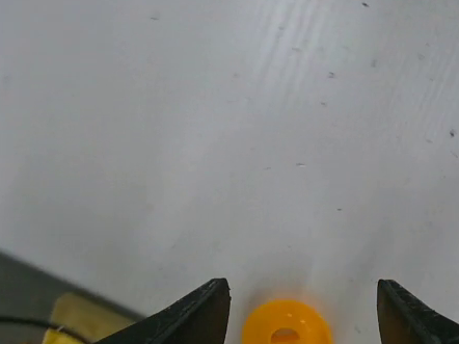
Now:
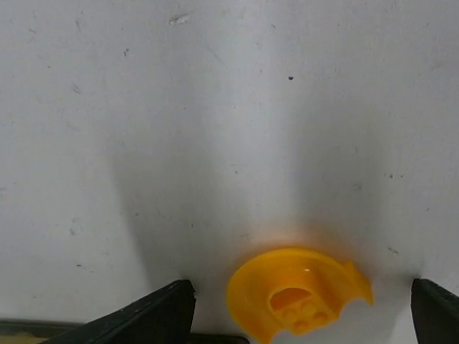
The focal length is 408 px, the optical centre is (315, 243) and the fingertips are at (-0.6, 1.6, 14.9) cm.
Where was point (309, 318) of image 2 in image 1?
out of view
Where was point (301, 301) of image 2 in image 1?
[290, 342]
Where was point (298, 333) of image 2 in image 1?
out of view
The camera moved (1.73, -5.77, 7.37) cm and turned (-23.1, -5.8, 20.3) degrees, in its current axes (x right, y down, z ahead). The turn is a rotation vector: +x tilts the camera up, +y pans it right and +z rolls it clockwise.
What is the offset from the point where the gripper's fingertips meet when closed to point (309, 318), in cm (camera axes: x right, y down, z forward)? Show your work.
Match in image 1: out of view, so can't triangulate
Depth by eye ≈ 14.9 cm
Right of the camera = (x - centre x) × depth / focal length = (309 - 315) × 14.9 / 408 = -0.2 cm
Down from the camera = (y - centre y) × depth / focal length = (318 - 243) × 14.9 / 408 = 2.7 cm
Offset = (right, down, depth) - fingertips = (-0.2, 2.7, 14.9) - (-0.6, 1.6, 14.9) = (0.4, 1.1, 0.0) cm
Between the fingers? yes
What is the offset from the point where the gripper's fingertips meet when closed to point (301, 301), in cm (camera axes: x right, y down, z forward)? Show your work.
Match in image 1: (290, 342)
Lens distortion: small
With the camera's turn undone = (290, 342) rotated by (23.1, 5.8, -20.3) degrees = (338, 173)
Parallax in y = 173 - 301 = -128 px
Pixels from centre = 173 - 243 = -70 px
Depth = (focal length × move down - pixels from centre × move ahead) / parallax = (408 × (-5.77) - (-70) × 7.37) / (-128) = (-2354.16 - (-515.9)) / (-128) = -1838.26 / (-128) = 14.4 cm
Right of the camera = (x - centre x) × depth / focal length = (301 - 315) × 14.4 / 408 = -0.5 cm
Down from the camera = (y - centre y) × depth / focal length = (301 - 243) × 14.4 / 408 = 2.0 cm
Offset = (right, down, depth) - fingertips = (-0.5, 2.0, 14.4) - (-0.6, 1.6, 14.9) = (0.1, 0.4, -0.5) cm
Between the fingers? yes
